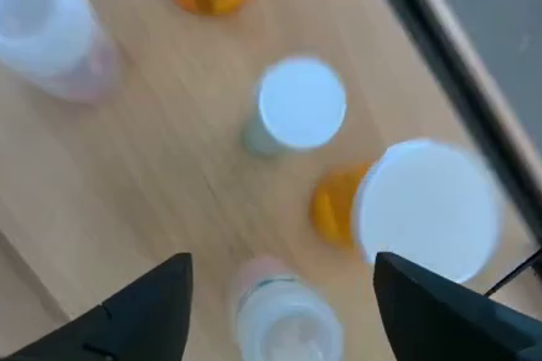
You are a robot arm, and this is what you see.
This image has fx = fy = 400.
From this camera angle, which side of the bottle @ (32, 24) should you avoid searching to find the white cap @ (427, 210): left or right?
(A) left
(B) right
A

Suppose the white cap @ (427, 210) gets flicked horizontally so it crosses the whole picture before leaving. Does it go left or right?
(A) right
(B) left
B

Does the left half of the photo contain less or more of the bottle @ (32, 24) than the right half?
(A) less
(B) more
B

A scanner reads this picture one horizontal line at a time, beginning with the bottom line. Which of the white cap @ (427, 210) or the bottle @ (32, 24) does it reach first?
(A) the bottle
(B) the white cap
B

